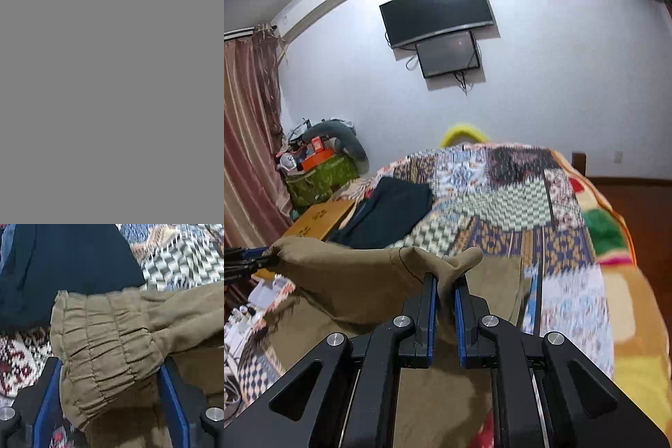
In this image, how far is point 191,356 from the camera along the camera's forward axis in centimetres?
12.2

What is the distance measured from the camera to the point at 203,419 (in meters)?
0.074

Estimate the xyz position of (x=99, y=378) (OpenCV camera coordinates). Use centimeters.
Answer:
(-0.5, 1.8, 11.0)

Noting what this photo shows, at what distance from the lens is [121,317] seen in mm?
123

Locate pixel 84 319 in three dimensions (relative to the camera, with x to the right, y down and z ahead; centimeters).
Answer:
(-1.3, -0.8, 12.9)

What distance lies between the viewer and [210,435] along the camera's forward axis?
2.83 inches

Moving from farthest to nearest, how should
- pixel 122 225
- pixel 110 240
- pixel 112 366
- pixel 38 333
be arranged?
1. pixel 122 225
2. pixel 110 240
3. pixel 38 333
4. pixel 112 366

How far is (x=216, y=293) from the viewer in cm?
12.8

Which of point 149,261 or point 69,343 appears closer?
point 69,343

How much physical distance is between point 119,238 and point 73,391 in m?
0.396

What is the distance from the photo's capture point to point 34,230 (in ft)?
1.399

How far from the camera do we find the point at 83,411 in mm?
112

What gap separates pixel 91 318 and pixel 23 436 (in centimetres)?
7.0

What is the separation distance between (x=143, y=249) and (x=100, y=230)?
10.5cm

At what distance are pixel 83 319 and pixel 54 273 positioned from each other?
28.5 centimetres

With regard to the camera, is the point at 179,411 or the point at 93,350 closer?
the point at 179,411

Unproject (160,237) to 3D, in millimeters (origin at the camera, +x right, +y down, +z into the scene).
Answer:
(82, -163, 413)

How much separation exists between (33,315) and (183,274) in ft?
0.689

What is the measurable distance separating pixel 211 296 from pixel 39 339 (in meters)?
0.314

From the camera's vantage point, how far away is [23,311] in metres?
0.351

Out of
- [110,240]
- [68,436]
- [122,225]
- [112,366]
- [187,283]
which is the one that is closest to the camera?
[112,366]

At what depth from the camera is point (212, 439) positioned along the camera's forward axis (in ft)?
0.230

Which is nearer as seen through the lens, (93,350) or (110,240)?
(93,350)
